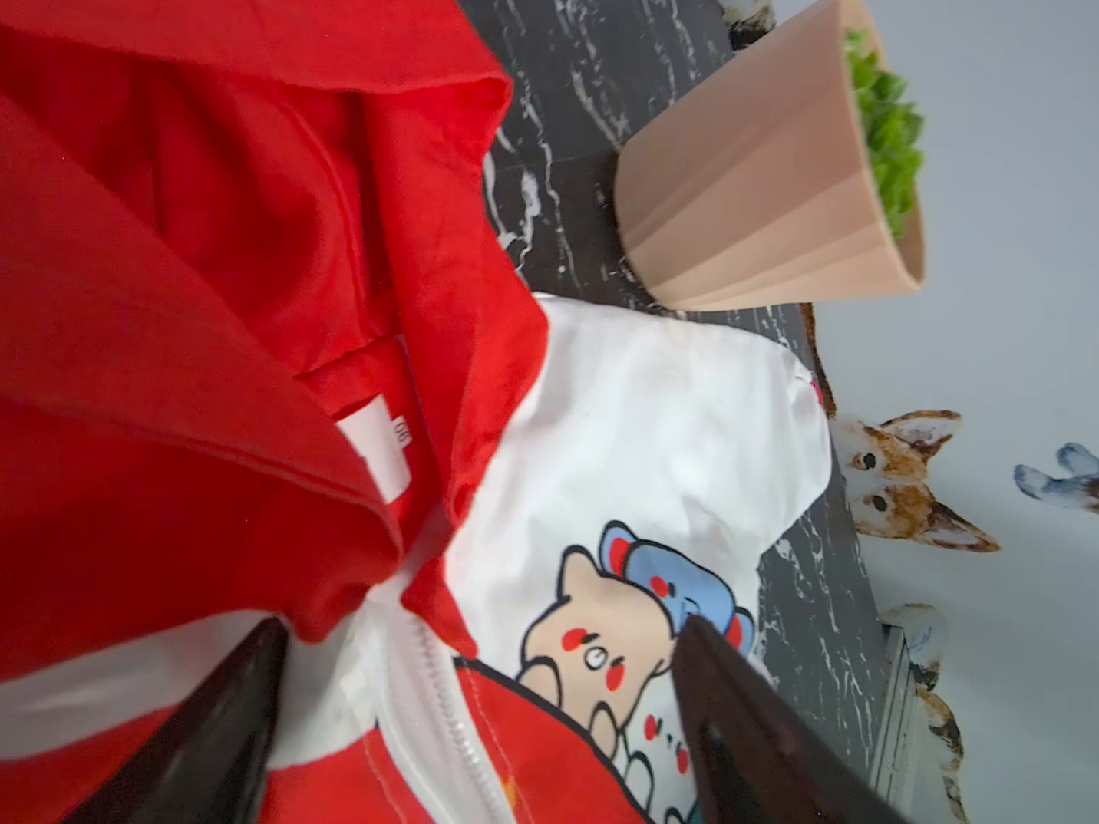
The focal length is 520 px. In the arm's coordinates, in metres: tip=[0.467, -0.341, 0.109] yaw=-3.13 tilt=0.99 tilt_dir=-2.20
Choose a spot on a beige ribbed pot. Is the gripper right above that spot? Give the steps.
Beige ribbed pot: at (751, 221)
Spot straight below the gripper: (322, 596)
Offset right in the image ≈ 0.158 m
Offset up in the image ≈ 0.138 m
Image right, in the arm's axes = (cos(yaw), sin(yaw)) = (cos(-3.13), sin(-3.13)) = (-1.000, -0.012)
Image up, in the arm's axes = (-sin(yaw), cos(yaw)) = (0.012, -1.000)
Move = offset right × image right + offset up × image up = 0.158 × (-1.000, -0.012) + 0.138 × (0.012, -1.000) = (-0.156, -0.140) m
Goal = tip + move = (0.467, -0.341) + (-0.156, -0.140) = (0.311, -0.481) m
Length of the move = √((-0.156)² + (-0.140)²) = 0.210 m
Lined up (within 0.02 m)? 0.210 ≥ 0.02, so no
